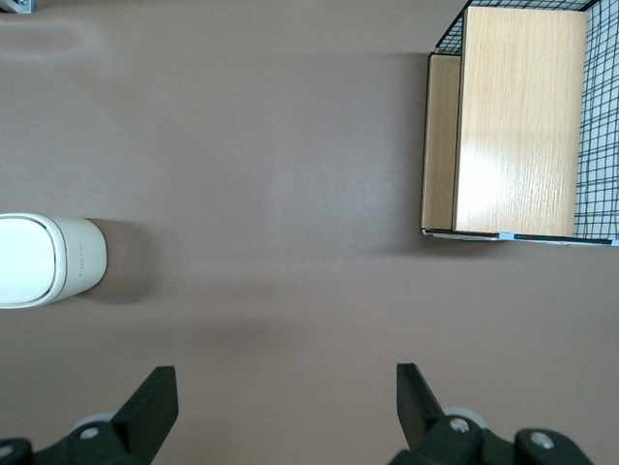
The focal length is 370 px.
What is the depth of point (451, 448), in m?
0.09
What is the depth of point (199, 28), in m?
0.62
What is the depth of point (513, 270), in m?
0.64
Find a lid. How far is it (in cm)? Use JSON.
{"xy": [26, 246], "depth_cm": 49.7}
